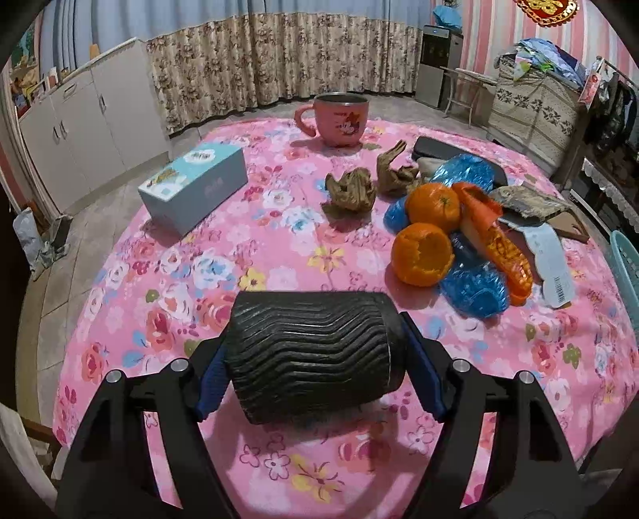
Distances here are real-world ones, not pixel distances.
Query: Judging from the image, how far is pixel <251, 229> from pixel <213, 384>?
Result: 17.1 centimeters
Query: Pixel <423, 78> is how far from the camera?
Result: 212.2 centimeters
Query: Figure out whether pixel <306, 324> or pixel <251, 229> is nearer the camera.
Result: Pixel <306, 324>
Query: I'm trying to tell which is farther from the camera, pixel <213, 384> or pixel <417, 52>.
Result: Pixel <417, 52>
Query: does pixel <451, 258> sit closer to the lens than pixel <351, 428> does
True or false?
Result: False
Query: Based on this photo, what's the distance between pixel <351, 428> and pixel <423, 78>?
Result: 314.3 centimeters
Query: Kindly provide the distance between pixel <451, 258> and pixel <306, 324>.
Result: 11.8 centimeters
